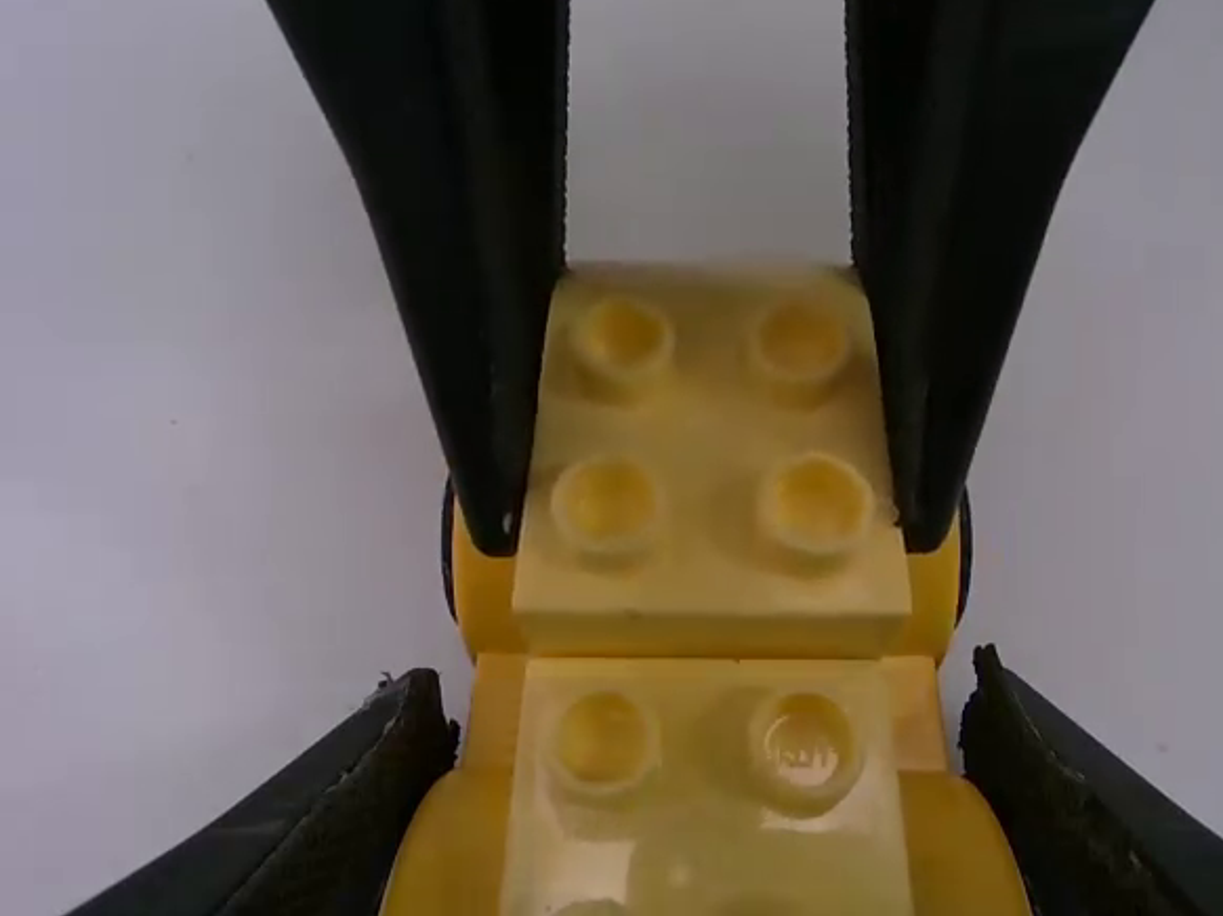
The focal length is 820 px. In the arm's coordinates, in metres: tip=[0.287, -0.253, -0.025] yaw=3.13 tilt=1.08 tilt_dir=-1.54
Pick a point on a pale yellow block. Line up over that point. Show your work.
Pale yellow block: at (711, 446)
Spot straight below the gripper: (694, 719)
Gap right in the image ~ 0.005 m
Gap up in the image ~ 0.015 m
Image right, in the arm's axes = (cos(yaw), sin(yaw)) = (cos(3.13), sin(3.13)) = (-1.000, 0.012)
Image up, in the arm's axes = (-sin(yaw), cos(yaw)) = (-0.012, -1.000)
Move = gap right * image right + gap up * image up = 0.005 * (-1.000, 0.012) + 0.015 * (-0.012, -1.000) = (-0.005, -0.015) m
Goal = tip + move = (0.287, -0.253) + (-0.005, -0.015) = (0.282, -0.268) m
Length of the move = sqrt((-0.005)**2 + (-0.015)**2) = 0.016 m
Lined up already (within 0.02 m)? 0.016 < 0.02, so yes
